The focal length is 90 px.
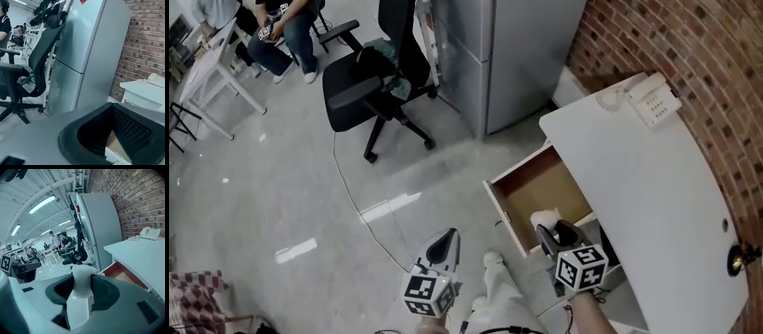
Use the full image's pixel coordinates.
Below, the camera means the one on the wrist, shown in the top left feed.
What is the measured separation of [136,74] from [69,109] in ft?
2.543

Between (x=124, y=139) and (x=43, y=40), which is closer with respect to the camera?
(x=124, y=139)

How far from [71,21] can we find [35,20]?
1.902 meters

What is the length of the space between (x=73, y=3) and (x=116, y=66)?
89.4 centimetres

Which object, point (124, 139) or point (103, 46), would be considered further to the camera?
point (103, 46)

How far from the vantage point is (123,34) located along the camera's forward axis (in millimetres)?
862

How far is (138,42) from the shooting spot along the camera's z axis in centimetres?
85.8

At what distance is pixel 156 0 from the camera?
582 mm

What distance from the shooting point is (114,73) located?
105.6 cm

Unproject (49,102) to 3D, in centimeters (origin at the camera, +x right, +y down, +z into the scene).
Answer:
(-39.1, 23.9, 117.9)

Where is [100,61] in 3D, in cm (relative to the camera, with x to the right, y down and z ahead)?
(16.0, -18.9, 81.4)

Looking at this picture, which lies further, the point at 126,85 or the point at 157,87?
the point at 157,87

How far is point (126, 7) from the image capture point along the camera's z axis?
2.331 feet

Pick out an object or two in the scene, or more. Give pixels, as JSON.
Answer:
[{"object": "desk", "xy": [152, 93]}]

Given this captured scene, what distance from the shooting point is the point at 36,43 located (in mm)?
1732

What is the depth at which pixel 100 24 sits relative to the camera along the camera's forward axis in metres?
0.631

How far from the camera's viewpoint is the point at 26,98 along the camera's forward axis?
1314 millimetres

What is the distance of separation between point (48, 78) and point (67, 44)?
0.484 meters
